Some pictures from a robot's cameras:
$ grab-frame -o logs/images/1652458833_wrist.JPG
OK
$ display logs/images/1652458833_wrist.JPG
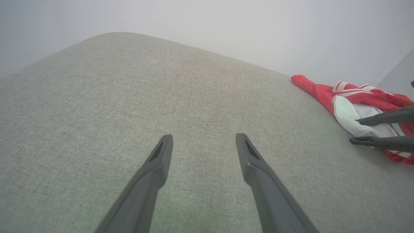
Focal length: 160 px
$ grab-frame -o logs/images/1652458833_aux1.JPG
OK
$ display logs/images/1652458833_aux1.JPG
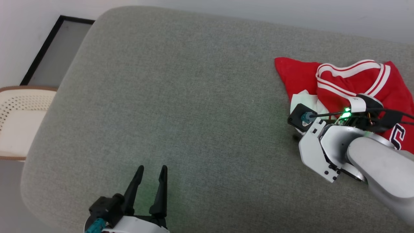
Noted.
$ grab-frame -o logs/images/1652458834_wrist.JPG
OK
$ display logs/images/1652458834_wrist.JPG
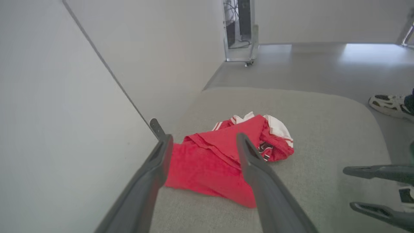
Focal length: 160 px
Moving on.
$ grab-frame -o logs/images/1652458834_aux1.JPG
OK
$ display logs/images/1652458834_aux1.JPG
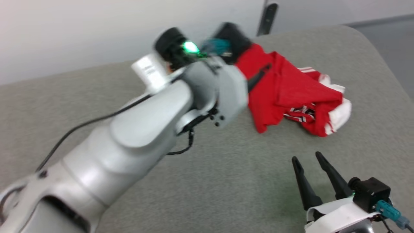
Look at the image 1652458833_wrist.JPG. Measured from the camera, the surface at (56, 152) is fourteen centimetres away.
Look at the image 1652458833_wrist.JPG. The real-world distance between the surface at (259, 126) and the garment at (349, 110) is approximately seventeen centimetres.
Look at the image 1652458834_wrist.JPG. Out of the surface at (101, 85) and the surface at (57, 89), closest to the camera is the surface at (57, 89).
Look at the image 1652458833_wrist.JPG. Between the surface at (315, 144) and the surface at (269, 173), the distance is nineteen centimetres.
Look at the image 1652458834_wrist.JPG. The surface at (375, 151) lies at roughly thirty-three centimetres from the camera.
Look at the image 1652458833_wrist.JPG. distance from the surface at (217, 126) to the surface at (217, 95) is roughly six centimetres
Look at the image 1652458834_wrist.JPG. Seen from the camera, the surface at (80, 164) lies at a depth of forty centimetres.
